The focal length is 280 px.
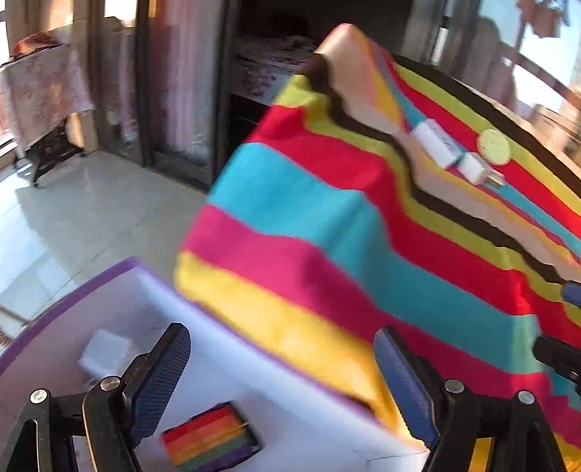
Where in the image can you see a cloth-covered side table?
(40, 89)

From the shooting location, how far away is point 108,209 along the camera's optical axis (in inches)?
41.96

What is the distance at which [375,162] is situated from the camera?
230 mm

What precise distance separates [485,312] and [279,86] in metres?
1.664

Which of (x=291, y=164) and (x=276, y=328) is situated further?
(x=291, y=164)

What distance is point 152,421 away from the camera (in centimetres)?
6.5

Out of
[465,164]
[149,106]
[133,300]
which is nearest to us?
[133,300]

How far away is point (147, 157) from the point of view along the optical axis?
1.256 m

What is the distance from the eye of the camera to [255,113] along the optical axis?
171.2cm

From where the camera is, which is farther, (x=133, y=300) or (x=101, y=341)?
(x=133, y=300)

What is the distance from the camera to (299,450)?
0.209 m

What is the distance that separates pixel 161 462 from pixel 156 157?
1389mm

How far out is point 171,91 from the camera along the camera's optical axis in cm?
112.9

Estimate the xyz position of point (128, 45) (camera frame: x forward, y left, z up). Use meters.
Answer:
(0.942, 0.753, 0.923)

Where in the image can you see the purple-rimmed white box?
(217, 362)

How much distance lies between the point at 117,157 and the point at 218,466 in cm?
167.1

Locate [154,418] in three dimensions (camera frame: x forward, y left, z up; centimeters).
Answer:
(6.7, 4.2, -5.7)

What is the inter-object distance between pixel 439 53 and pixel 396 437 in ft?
2.565

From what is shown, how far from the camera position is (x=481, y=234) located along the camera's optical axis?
0.277 metres
